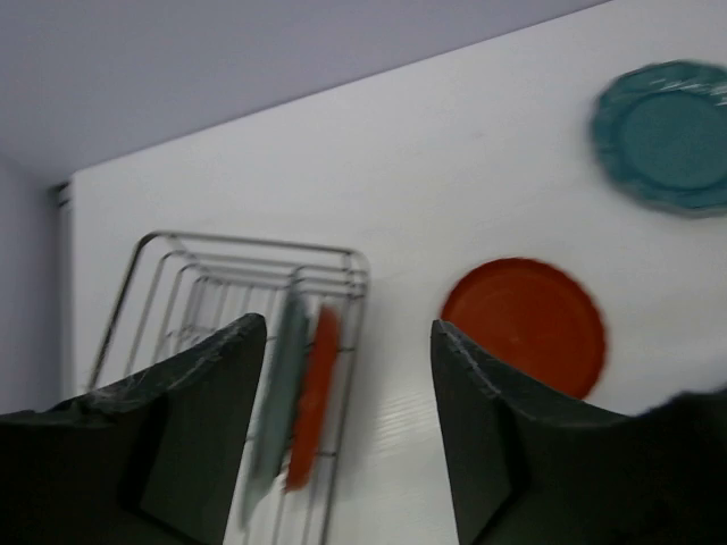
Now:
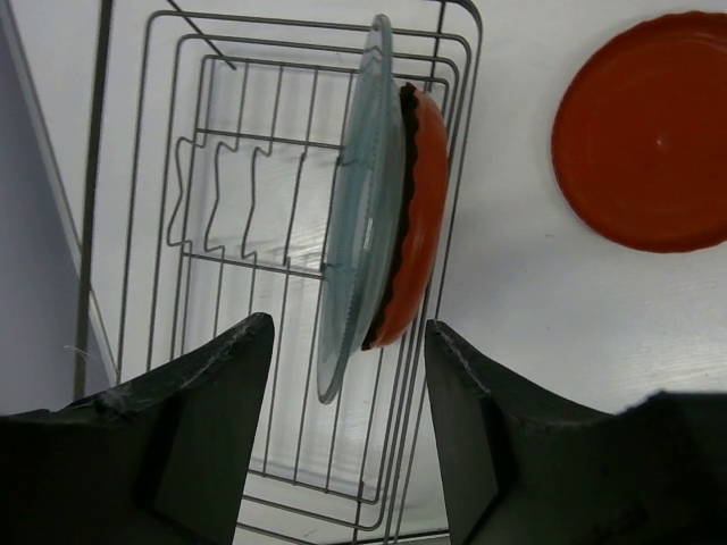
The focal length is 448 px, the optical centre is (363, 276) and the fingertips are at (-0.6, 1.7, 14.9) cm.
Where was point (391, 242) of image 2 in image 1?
[291, 398]
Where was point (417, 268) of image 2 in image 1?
[314, 424]
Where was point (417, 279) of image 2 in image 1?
[313, 431]
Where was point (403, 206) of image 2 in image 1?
[301, 373]
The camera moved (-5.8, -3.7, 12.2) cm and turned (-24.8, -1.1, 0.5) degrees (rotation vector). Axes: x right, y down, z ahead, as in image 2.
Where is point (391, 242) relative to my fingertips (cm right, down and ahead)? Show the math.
Match in image 1: (291, 398)
Lens distortion: small
Without the rotation = (291, 398) rotated by (24.8, 1.1, -0.5) degrees = (302, 201)
Disparity in x = 302 - 391 = -89 px
Pixels from centre = 302 - 363 = -61 px
Depth = (focal length · move right - pixels from centre · move ahead) / disparity = (448 · (-5.8) - (-61) · 12.2) / (-89) = (-2598.4 - (-744.2)) / (-89) = -1854.2 / (-89) = 20.8 cm
Right of the camera = (x - centre x) · depth / focal length = (391 - 363) · 20.8 / 448 = 1.3 cm
Down from the camera = (y - centre y) · depth / focal length = (242 - 276) · 20.8 / 448 = -1.6 cm
From the fingertips = (right, down, depth) - fingertips = (1.3, -1.6, 20.8) - (-0.6, 1.7, 14.9) = (1.9, -3.3, 5.9) cm
Between the fingers? no
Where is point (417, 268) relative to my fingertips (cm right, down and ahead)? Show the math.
Match in image 1: (314, 424)
Lens distortion: small
Without the rotation = (314, 424) rotated by (24.8, 1.1, -0.5) degrees = (325, 225)
Disparity in x = 325 - 417 = -92 px
Pixels from centre = 325 - 363 = -38 px
Depth = (focal length · move right - pixels from centre · move ahead) / disparity = (448 · (-5.8) - (-38) · 12.2) / (-92) = (-2598.4 - (-463.6)) / (-92) = -2134.8 / (-92) = 23.2 cm
Right of the camera = (x - centre x) · depth / focal length = (417 - 363) · 23.2 / 448 = 2.8 cm
Down from the camera = (y - centre y) · depth / focal length = (268 - 276) · 23.2 / 448 = -0.4 cm
From the fingertips = (right, down, depth) - fingertips = (2.8, -0.4, 23.2) - (-0.6, 1.7, 14.9) = (3.4, -2.1, 8.3) cm
Between the fingers? no
